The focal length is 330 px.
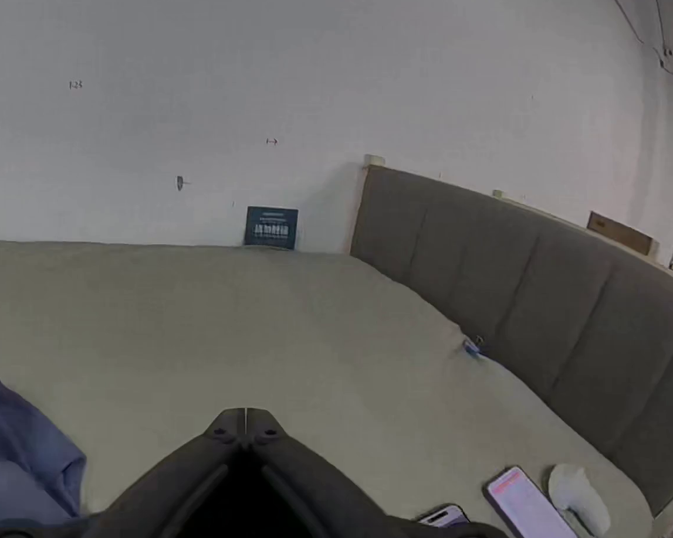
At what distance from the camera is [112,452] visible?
263 mm

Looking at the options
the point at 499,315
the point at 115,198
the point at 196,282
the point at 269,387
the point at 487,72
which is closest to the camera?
the point at 269,387

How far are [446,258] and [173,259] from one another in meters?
0.675

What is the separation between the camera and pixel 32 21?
1.539ft

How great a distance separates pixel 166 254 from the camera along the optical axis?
813 millimetres

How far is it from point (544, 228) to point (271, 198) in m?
0.794

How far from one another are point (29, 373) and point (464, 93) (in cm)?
164.7

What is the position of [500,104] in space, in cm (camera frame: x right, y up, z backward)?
(83.6, 76.8, -139.9)

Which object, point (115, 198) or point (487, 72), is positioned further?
point (487, 72)

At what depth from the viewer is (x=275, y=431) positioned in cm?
9.0

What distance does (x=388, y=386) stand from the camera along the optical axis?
1.625 ft

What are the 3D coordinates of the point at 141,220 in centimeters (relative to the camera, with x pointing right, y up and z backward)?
(-57.8, 14.9, -86.9)

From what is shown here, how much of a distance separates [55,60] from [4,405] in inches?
35.97

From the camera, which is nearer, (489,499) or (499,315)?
(489,499)

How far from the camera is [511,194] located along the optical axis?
1.667 meters

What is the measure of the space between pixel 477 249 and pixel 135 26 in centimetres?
104.9

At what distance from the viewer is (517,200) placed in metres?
1.713

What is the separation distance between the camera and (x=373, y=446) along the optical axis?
0.385 meters

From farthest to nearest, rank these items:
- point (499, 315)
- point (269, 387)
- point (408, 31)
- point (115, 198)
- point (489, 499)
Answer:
point (408, 31) → point (115, 198) → point (499, 315) → point (269, 387) → point (489, 499)

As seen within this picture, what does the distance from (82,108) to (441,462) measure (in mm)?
1120

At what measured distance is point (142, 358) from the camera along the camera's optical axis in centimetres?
41.5

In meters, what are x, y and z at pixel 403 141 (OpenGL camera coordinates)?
(0.272, 0.477, -1.213)

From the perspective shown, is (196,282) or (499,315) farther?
(196,282)
